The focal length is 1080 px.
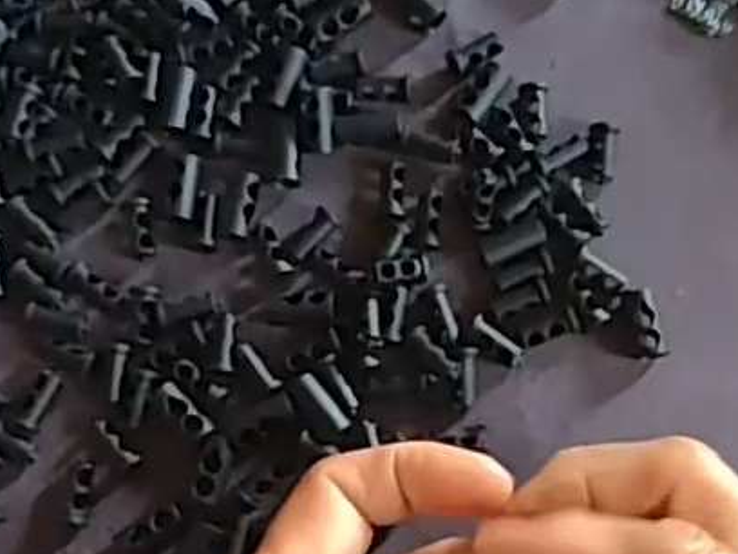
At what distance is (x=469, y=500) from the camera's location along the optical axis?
235 millimetres

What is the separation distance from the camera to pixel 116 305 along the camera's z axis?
0.965 feet

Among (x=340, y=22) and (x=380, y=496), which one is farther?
(x=340, y=22)

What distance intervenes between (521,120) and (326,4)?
65 millimetres

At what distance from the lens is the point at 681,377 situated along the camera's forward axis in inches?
10.98

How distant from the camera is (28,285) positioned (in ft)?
0.967

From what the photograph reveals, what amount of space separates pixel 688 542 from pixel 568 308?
85 mm

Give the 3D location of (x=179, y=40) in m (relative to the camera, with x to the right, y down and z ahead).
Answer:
(-0.052, -0.066, 0.308)

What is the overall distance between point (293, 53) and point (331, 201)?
0.144 ft

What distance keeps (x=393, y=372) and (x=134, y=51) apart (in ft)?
0.382

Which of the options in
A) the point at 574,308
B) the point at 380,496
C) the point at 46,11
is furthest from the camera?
the point at 46,11

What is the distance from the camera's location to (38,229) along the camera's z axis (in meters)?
0.300

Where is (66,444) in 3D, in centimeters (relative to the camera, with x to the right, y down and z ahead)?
(-7.9, 4.4, 28.9)

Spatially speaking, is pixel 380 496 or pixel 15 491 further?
pixel 15 491

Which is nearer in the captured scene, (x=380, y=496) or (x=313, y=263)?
(x=380, y=496)

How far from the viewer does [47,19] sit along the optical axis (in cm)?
31.4

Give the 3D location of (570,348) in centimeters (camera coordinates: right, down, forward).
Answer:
(5.3, 1.9, 28.0)

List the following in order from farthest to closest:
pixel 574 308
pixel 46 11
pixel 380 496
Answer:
pixel 46 11
pixel 574 308
pixel 380 496

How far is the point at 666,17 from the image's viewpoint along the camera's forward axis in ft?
0.996

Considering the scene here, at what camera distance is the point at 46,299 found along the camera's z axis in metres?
0.294

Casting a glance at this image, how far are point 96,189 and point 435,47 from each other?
0.334ft

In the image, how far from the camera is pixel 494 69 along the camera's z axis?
0.299 m

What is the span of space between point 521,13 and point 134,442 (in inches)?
6.26
